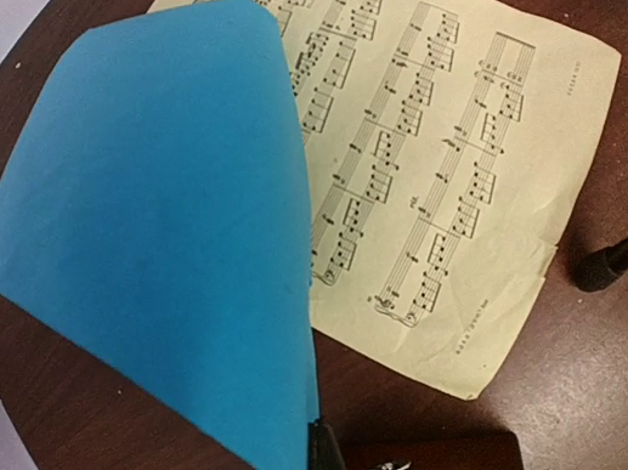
i need the depth for the point at column 316, row 275
[millimeters] Digits only.

207

i need the depth for the point at column 603, row 460
[millimeters] Digits only.

165

i need the depth for the point at column 392, row 320
[millimeters] Digits only.

197

